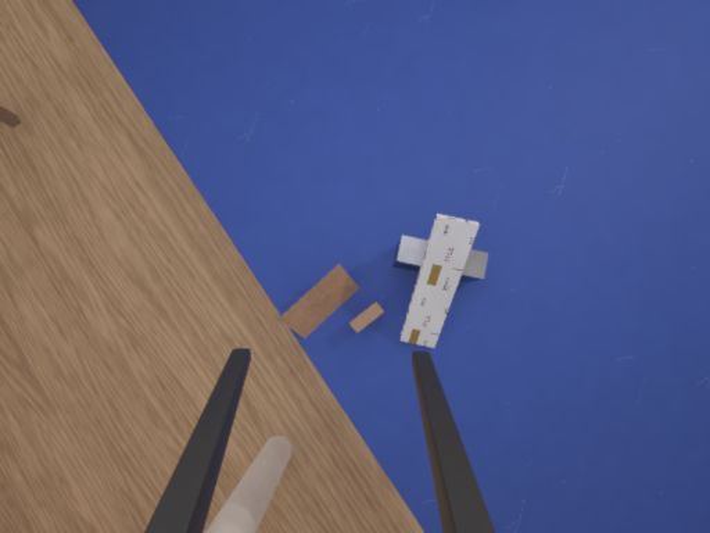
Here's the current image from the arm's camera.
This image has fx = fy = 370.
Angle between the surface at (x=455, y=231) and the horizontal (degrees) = 36
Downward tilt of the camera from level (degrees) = 84
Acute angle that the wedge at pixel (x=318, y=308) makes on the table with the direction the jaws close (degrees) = 44
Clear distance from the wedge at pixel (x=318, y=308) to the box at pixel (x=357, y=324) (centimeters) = 3
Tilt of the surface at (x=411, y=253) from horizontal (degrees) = 0
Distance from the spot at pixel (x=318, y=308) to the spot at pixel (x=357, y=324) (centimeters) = 6
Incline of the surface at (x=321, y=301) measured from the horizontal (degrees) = 55
